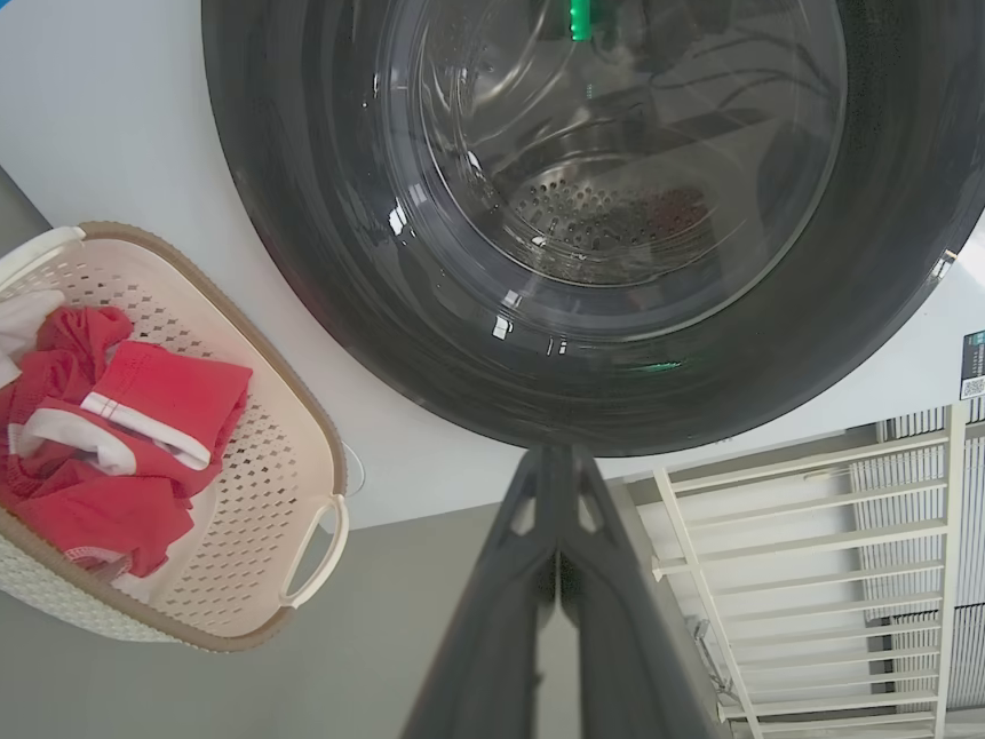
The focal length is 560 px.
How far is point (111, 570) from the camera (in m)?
0.351
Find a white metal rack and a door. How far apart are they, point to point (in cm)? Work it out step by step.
White metal rack: pixel (808, 563), depth ≈ 191.4 cm
Door: pixel (303, 254), depth ≈ 40.3 cm
Offset in the image plane ≈ 123.2 cm
Depth offset = 191.4 - 40.3 = 151.1 cm
Distance = √(offset in the image plane² + depth offset²) = √(123.2² + 151.1²) = 195.0 cm
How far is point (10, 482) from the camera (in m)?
0.360
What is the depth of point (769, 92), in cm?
36.5
